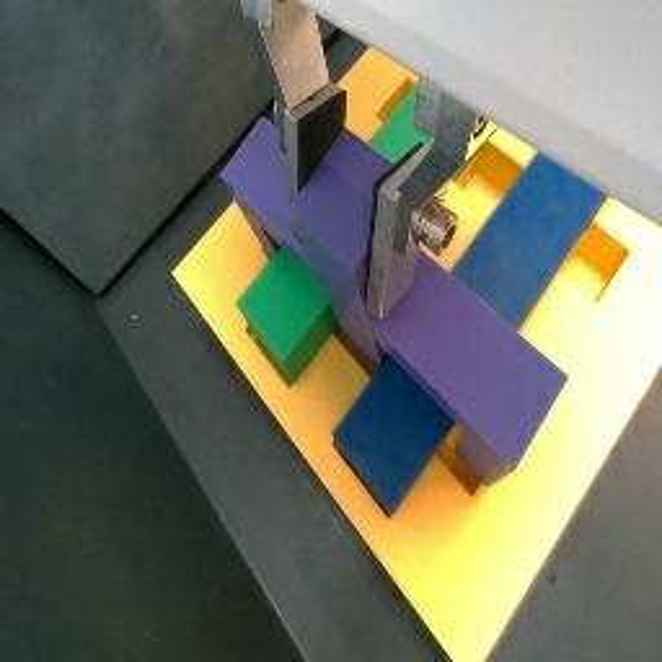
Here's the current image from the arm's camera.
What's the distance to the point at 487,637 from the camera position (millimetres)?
174 millimetres.
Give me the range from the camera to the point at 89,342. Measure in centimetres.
28.2 centimetres.
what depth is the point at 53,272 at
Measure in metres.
0.306 metres.
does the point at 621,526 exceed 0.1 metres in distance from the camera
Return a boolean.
True
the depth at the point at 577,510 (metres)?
0.230 metres.
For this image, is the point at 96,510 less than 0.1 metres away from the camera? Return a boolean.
False
